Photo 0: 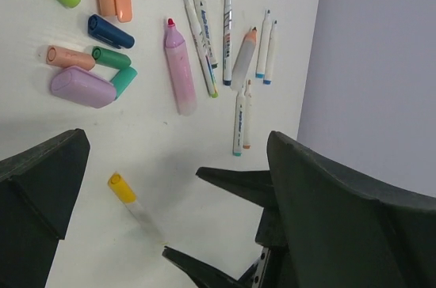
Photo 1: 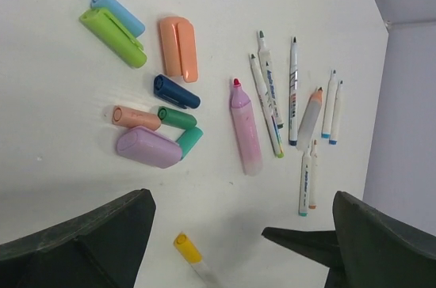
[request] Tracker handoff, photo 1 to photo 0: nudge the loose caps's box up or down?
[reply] up
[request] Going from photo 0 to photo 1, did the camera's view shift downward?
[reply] no
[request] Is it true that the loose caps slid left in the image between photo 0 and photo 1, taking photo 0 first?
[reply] no
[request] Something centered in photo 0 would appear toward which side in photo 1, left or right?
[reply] right
